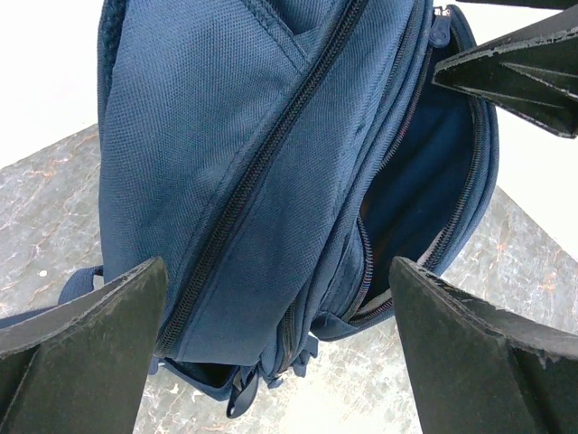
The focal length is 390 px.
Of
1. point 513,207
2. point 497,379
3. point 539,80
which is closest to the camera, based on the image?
point 497,379

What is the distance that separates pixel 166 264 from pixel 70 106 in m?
0.474

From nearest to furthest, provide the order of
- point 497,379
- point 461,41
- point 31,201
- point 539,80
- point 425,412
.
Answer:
point 497,379
point 425,412
point 539,80
point 461,41
point 31,201

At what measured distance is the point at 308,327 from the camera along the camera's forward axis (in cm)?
18.8

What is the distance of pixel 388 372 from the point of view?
19.74 inches

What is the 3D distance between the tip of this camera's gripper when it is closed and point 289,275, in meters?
0.013

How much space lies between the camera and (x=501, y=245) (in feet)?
2.080

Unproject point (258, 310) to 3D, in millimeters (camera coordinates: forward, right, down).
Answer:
(168, -13, 40)

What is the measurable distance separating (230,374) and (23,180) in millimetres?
406

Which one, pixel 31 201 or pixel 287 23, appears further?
pixel 31 201

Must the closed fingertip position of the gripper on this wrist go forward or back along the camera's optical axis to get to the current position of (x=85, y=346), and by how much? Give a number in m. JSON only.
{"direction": "back", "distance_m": 0.063}

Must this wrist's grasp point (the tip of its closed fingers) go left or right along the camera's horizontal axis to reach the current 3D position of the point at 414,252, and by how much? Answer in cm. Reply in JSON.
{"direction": "right", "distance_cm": 6.8}

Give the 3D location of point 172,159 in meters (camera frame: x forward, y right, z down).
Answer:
(0.137, -0.041, -0.020)

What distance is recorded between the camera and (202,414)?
429 mm

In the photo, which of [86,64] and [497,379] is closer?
[497,379]

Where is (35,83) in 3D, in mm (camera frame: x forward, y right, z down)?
(463, -306, -161)

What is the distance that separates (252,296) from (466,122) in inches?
6.14

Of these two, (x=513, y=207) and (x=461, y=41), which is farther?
(x=513, y=207)

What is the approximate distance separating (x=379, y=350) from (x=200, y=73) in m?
0.467

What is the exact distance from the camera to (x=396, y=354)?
0.514 meters

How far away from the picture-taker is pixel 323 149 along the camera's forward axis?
14.6cm

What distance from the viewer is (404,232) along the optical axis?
21.3 cm

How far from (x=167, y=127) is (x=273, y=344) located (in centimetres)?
12.2

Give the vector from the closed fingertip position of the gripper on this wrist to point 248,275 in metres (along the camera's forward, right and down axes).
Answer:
(0.012, -0.013, 0.005)

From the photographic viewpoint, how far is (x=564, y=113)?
0.656 ft

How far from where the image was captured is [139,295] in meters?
0.118

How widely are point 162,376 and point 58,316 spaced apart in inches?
15.32
